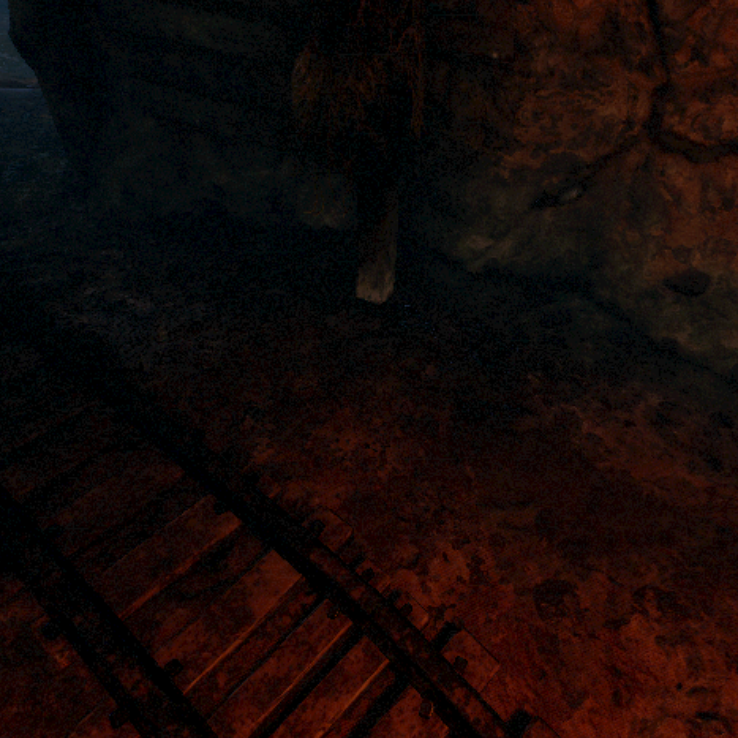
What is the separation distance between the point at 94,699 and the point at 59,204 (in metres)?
4.02

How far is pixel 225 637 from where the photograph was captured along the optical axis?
199cm

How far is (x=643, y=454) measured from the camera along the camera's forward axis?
2.87 metres

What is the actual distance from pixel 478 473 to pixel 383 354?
39.0 inches

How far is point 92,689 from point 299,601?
757 millimetres

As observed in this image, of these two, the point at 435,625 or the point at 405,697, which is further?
the point at 435,625

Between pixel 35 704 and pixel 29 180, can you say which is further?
pixel 29 180

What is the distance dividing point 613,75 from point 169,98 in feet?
10.3

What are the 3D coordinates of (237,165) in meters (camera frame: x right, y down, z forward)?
(-1.06, -1.70, 4.42)

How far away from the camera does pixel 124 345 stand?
330cm

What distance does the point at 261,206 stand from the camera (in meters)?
4.58

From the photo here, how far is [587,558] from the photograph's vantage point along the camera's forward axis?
7.75 feet

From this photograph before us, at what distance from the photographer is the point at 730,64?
261cm

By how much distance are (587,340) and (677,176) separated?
1.21 m

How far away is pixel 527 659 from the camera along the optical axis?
205 centimetres

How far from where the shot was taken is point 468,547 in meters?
2.45

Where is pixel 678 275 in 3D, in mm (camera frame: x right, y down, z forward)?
(2181, -651, 3334)

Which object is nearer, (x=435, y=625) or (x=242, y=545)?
(x=435, y=625)

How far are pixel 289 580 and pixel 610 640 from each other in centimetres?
138

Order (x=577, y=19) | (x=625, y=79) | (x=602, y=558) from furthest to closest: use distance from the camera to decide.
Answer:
(x=625, y=79) > (x=577, y=19) > (x=602, y=558)

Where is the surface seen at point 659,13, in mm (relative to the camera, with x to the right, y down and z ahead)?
(1581, -1918, 2607)

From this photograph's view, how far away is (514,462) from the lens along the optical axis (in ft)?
9.35

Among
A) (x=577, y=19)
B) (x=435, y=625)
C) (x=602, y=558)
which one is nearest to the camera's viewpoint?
(x=435, y=625)
